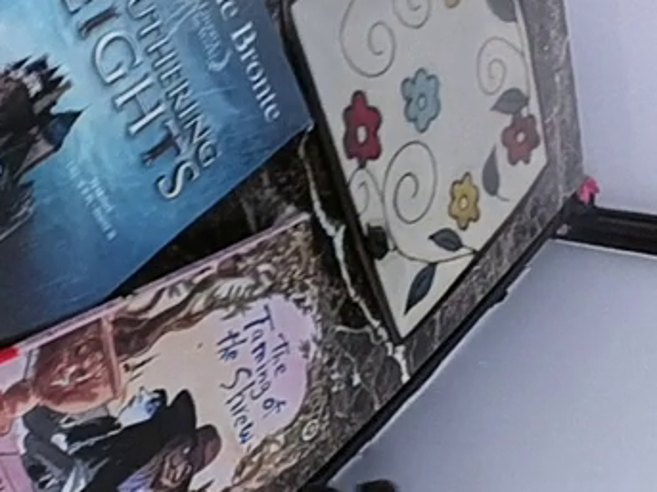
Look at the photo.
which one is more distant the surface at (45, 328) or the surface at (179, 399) The surface at (179, 399) is farther.
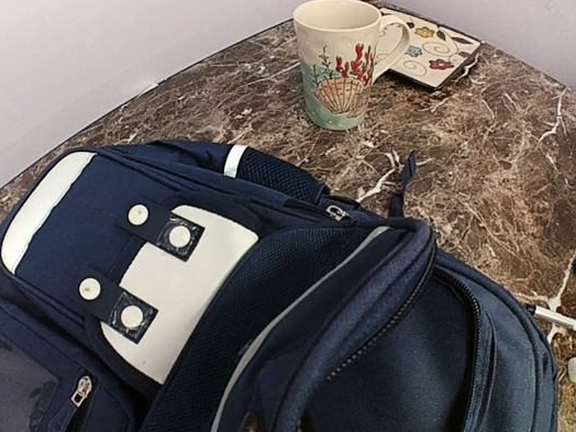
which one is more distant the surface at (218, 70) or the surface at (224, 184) The surface at (218, 70) is farther.
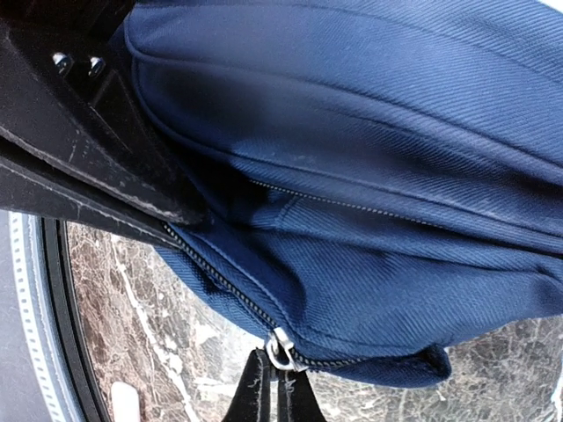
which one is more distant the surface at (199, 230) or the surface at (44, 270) The surface at (44, 270) is farther.
